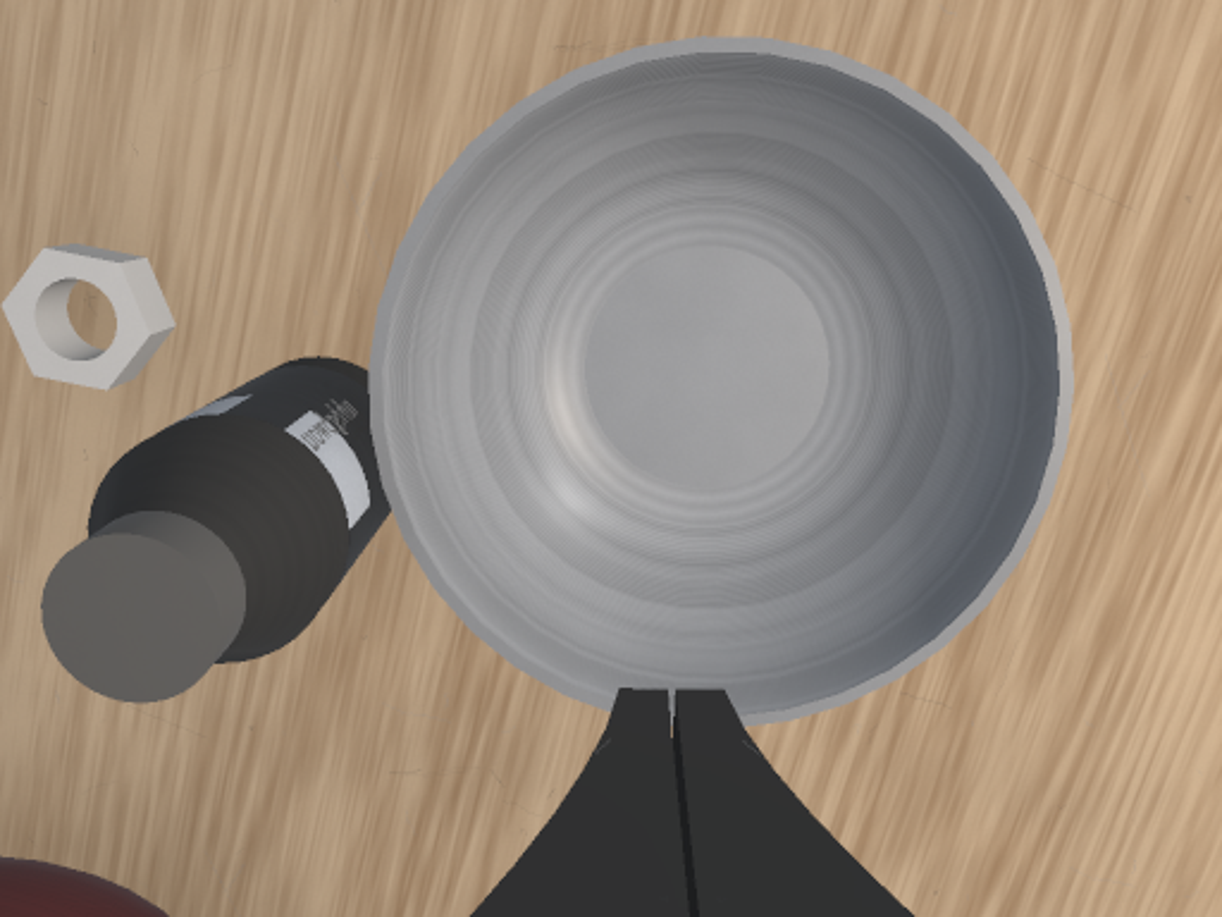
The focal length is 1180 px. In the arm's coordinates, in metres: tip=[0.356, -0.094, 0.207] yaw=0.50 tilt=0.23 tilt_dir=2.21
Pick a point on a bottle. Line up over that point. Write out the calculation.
Bottle: pixel (220, 533)
Where the gripper would land: (655, 459)
Gap right in the picture ≈ -0.078 m
Gap up in the picture ≈ 0.011 m (measured parallel to the ground, though from here the point appears below the landing spot)
Picture right, in the arm's axes = (cos(yaw), sin(yaw)) = (cos(0.50), sin(0.50)) = (0.878, 0.479)
Picture up, in the arm's axes = (-sin(yaw), cos(yaw)) = (-0.479, 0.878)
Move = gap right · picture right + gap up · picture up = -0.078 · (0.878, 0.479) + 0.011 · (-0.479, 0.878) = (-0.074, -0.028) m
New position = tip + move = (0.356, -0.094) + (-0.074, -0.028) = (0.282, -0.122) m
Distance to move = √((-0.074)² + (-0.028)²) = 0.079 m
Lined up before moving (within 0.02 m)? 0.079 ≥ 0.02, so no
